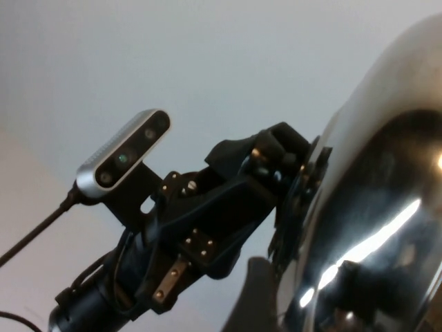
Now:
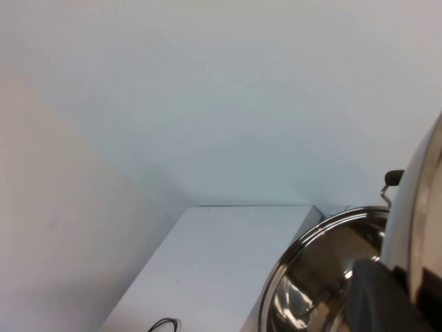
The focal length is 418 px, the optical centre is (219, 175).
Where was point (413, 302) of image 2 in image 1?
on the gripper
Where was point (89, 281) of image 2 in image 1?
out of view
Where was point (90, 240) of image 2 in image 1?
out of view
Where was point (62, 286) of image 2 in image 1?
out of view
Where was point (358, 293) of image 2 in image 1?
on the gripper
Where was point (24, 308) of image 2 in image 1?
out of view
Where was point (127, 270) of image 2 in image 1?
out of view
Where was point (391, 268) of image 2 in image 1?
on the gripper
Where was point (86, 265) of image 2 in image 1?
out of view
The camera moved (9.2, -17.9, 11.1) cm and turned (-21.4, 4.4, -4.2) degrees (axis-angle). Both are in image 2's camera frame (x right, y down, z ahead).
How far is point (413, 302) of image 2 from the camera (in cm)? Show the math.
In image 1: it moves with the camera, so can't triangulate
Depth ≈ 9.3 cm
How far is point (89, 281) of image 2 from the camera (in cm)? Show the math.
In image 1: out of view, so can't triangulate
Depth ≈ 142.1 cm
